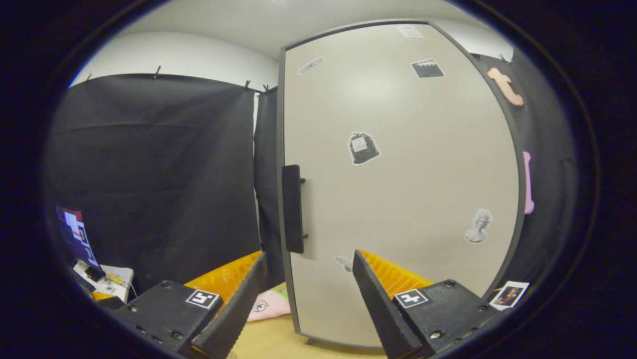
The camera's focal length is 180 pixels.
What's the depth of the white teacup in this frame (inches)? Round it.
Can't see any white teacup.
